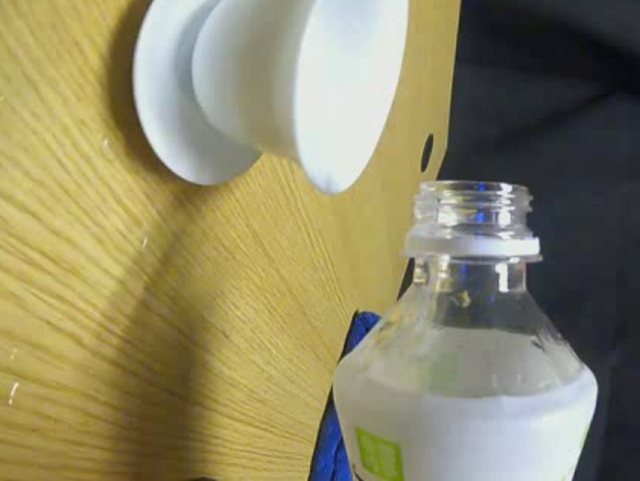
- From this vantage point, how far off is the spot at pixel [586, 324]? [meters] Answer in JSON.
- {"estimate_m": 0.544}
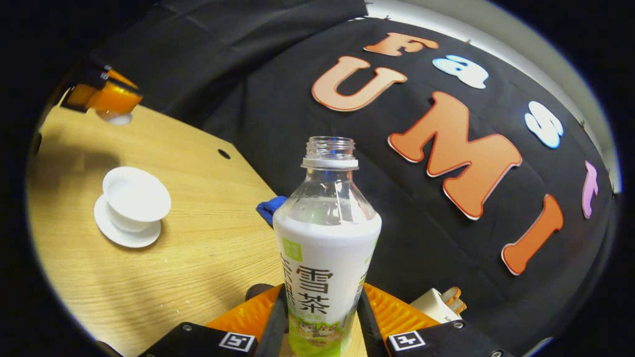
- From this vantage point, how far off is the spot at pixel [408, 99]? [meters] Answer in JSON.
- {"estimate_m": 0.555}
